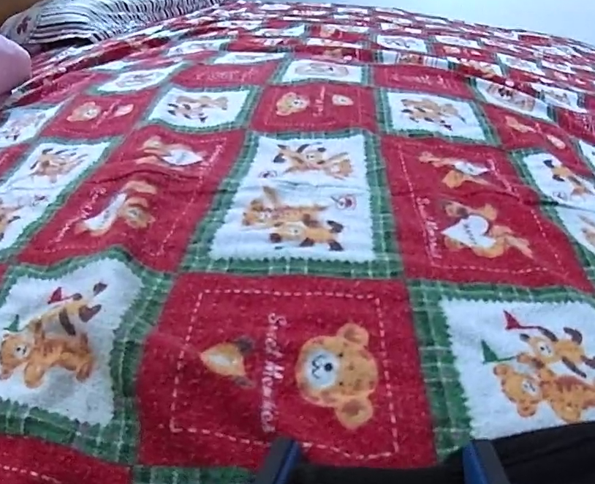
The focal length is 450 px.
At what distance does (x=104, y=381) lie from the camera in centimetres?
13.6

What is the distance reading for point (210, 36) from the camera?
0.64 meters

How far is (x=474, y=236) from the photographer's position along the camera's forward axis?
0.690 feet

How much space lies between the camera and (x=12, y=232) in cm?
21.8

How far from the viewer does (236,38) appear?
619 mm

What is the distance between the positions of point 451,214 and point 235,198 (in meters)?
0.11

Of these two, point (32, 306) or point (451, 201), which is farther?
point (451, 201)

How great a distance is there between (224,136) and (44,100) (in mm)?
268

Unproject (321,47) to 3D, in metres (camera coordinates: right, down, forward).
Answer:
(0.021, -0.250, 0.536)

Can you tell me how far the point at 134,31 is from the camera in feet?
2.45

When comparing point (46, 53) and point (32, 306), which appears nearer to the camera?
point (32, 306)

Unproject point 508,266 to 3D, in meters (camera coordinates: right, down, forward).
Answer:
(0.097, 0.009, 0.191)

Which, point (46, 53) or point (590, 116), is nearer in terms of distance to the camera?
point (590, 116)

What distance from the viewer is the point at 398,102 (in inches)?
14.51

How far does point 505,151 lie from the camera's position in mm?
306

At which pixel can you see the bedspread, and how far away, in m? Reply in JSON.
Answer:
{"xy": [321, 203], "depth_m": 0.234}

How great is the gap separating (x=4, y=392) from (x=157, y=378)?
0.06 meters

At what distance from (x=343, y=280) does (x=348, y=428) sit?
0.230ft
